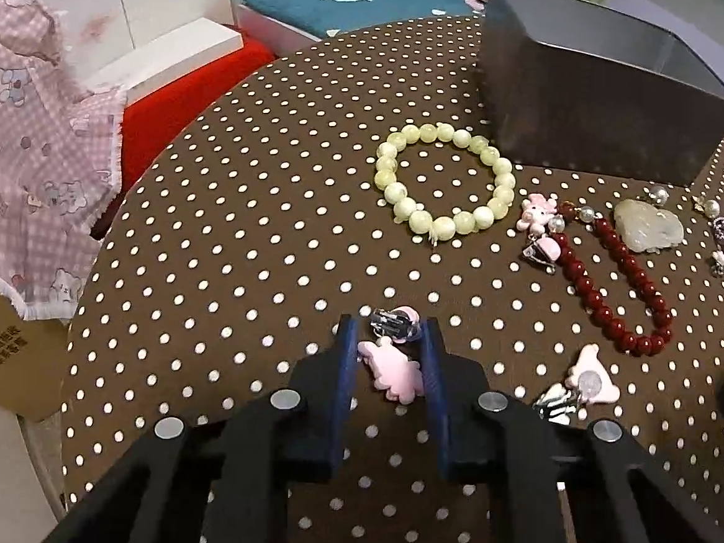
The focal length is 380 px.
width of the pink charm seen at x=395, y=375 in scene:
0.014 m
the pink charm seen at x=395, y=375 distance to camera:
0.118 m
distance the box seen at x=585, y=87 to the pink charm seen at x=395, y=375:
0.143 m
